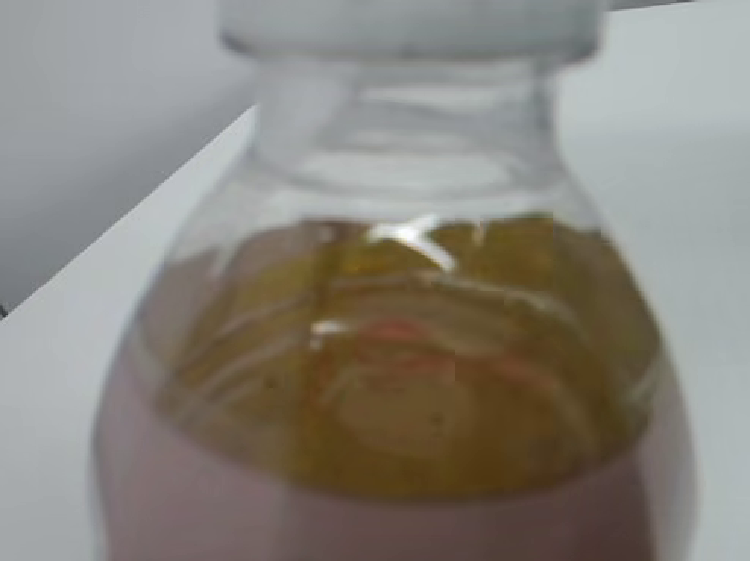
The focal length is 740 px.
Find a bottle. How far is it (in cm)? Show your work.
Location: (383, 325)
Edge pixels: (114, 363), (670, 363)
Size in pixels = 670 - 114 = 556 px
Physical size ≈ 27.5 cm
Depth = focal length * physical size / size in pixels = 740 * 27.5 / 556 = 36.6 cm
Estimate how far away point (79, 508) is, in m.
0.327
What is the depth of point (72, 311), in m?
0.472
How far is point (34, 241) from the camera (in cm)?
55.7
